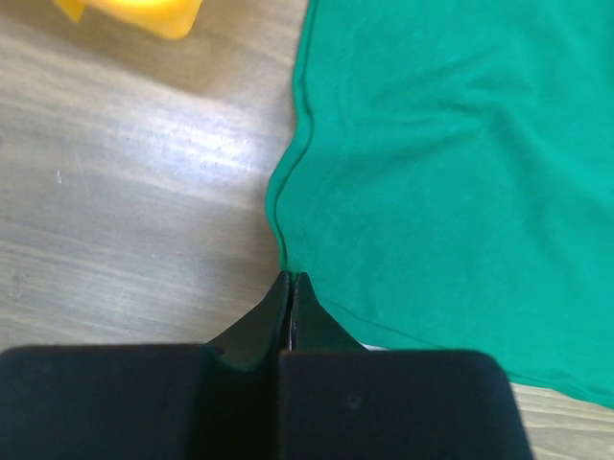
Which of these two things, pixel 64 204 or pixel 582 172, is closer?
pixel 64 204

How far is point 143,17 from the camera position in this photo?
0.346ft

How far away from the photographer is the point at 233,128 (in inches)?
6.44

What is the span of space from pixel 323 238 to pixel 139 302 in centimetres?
8.6

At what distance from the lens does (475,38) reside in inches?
6.98

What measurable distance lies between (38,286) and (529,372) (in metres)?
0.24

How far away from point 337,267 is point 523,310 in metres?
0.10

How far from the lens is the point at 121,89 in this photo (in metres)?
0.15

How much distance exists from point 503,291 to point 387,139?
98 mm

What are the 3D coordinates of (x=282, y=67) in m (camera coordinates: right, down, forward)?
(-0.012, -0.074, 0.165)

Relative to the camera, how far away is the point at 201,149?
0.16 metres

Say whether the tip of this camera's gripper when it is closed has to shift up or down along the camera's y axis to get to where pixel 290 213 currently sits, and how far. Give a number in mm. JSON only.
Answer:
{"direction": "up", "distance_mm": 28}

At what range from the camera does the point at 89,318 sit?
161 mm

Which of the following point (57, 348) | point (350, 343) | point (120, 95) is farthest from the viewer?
point (120, 95)

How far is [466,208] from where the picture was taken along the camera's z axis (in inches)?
7.24

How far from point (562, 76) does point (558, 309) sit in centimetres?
12.0

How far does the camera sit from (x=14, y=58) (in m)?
0.15

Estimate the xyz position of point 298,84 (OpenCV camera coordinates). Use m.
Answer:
(-0.005, -0.066, 0.166)

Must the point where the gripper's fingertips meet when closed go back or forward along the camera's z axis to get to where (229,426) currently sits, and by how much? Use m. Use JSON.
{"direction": "back", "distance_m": 0.099}

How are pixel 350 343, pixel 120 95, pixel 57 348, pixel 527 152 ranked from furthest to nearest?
pixel 527 152 → pixel 120 95 → pixel 350 343 → pixel 57 348

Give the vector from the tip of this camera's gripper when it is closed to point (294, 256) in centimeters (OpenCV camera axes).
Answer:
(-0.1, -0.9, 2.1)

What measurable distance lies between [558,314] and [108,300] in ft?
0.73

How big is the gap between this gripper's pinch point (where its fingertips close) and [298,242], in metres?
0.03

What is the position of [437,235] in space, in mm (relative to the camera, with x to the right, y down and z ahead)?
(63, 0, 183)

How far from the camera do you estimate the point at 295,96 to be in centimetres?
16.6

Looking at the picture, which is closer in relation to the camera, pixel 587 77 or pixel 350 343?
pixel 350 343

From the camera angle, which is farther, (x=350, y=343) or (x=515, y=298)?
(x=515, y=298)
